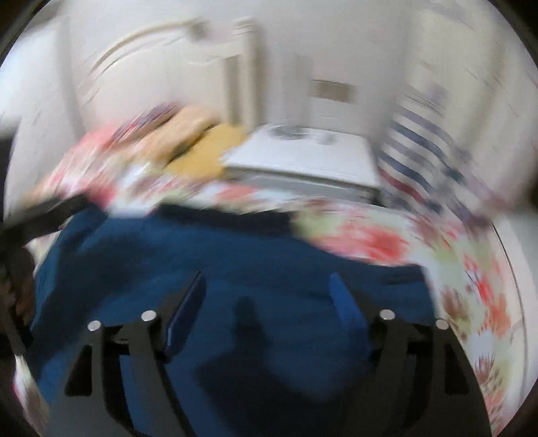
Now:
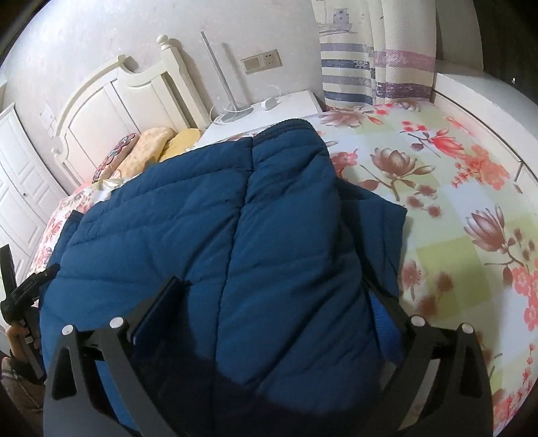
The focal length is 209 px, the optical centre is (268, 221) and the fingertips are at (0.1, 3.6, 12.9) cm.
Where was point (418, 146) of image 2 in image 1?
[469, 288]
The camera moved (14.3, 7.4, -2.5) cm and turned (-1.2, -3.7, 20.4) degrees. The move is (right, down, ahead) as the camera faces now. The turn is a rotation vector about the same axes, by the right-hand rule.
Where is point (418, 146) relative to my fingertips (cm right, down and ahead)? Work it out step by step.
Same point in image 1: (469, 288)
Lens distortion: too large to triangulate
Depth ~ 19.0 cm
Right of the camera ~ 18.0 cm
Down from the camera ~ -9.1 cm
Offset = (right, down, depth) - fingertips = (18.0, -9.1, 19.0) - (0.1, 3.6, 12.9) = (17.9, -12.7, 6.1) cm
Would closing now pinch that exact spot? no
